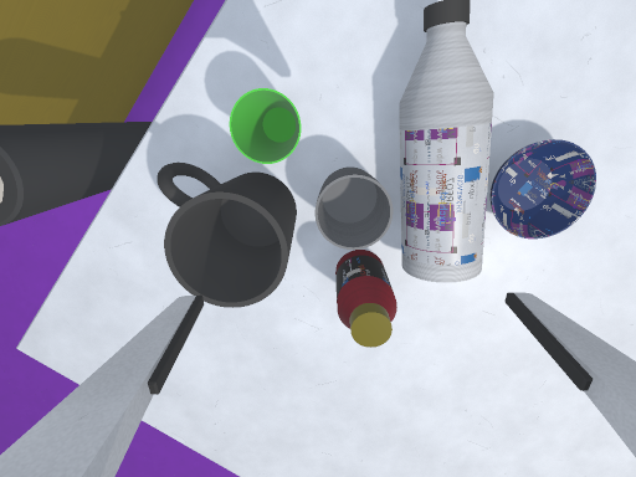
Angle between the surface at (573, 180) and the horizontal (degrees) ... 57
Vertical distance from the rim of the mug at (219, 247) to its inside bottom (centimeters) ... 9.8
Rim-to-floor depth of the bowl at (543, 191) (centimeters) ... 2.7
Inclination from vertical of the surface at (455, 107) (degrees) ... 85
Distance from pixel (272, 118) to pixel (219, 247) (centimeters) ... 11.9
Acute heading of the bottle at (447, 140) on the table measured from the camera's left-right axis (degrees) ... 84
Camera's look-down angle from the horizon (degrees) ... 70
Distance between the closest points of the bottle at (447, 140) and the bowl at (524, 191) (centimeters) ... 0.7
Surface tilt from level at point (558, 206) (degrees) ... 55
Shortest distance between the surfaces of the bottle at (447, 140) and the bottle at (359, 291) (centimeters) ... 1.5
